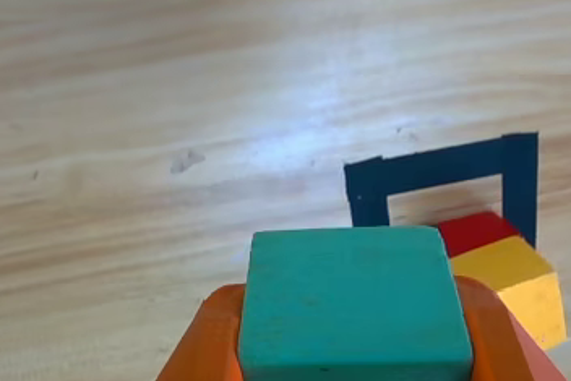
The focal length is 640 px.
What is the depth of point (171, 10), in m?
0.283
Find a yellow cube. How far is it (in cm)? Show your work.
Pixel: (508, 265)
Edge pixels: (479, 248), (563, 319)
Span in the image = sqrt((563 - 479)^2 + (319 - 248)^2) = 110 px
True span ≈ 4.9 cm
Distance = focal length * true span / span in the image = 640 * 4.9 / 110 = 28.5 cm
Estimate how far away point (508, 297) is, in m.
0.274
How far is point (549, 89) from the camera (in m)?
0.321
